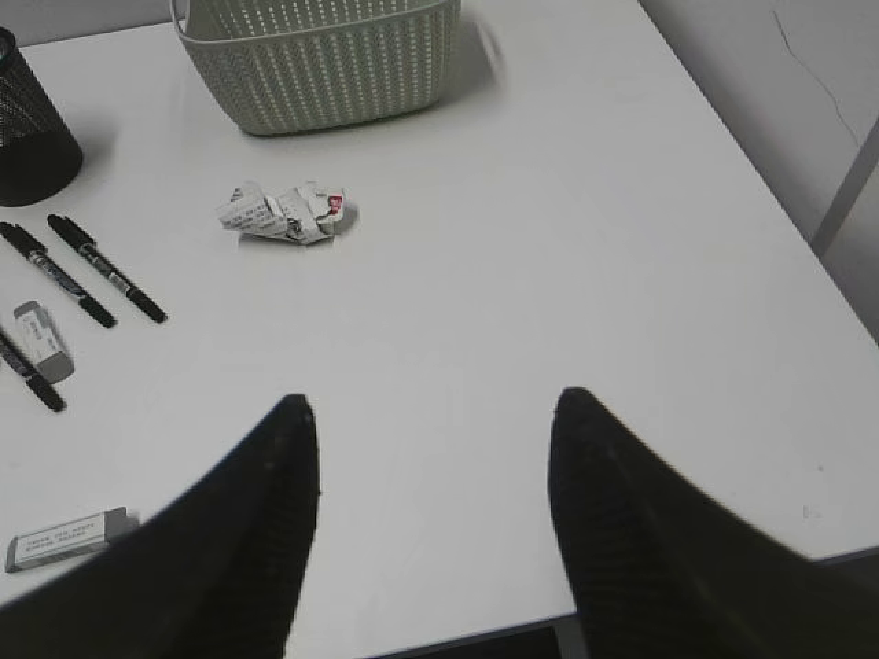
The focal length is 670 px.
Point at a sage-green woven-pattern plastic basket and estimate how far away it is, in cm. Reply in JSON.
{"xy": [323, 62], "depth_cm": 45.5}
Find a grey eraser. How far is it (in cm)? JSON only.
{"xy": [67, 540], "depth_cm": 32.5}
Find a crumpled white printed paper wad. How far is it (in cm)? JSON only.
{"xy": [286, 212], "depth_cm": 43.2}
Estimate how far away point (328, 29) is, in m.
0.44
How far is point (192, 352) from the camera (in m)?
0.40
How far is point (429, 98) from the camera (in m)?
0.51
